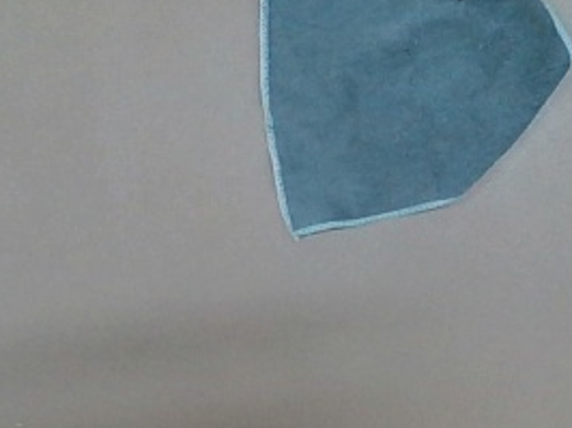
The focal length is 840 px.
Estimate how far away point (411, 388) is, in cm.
64.2
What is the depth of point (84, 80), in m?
0.607
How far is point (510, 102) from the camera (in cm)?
60.9
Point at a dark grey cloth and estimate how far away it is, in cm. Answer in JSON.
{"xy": [413, 59], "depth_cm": 60.3}
